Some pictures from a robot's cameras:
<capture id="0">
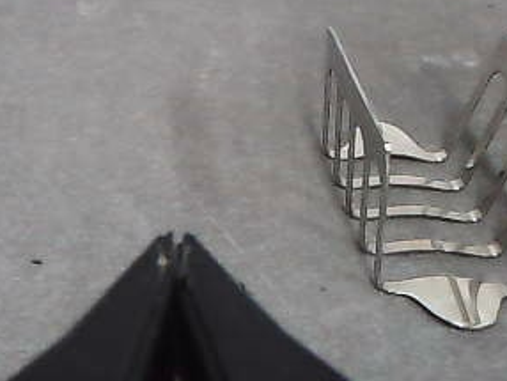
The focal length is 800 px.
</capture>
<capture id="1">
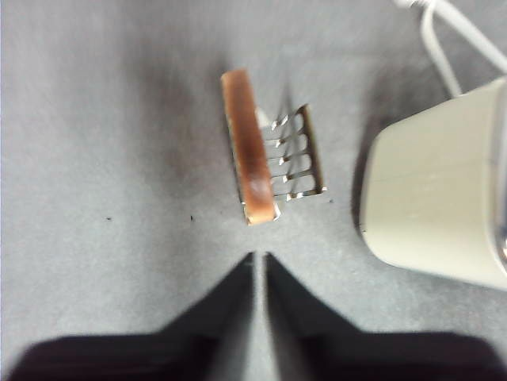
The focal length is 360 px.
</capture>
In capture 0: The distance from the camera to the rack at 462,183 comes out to 0.349 m.
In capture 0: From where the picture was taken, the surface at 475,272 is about 0.309 m away.
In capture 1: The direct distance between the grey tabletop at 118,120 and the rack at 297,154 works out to 0.178 m.
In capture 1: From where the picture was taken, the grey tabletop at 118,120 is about 0.335 m away.
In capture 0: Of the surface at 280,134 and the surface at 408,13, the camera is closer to the surface at 280,134.
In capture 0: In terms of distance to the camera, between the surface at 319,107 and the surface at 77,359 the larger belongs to the surface at 319,107.
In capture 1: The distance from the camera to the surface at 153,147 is 0.341 m.
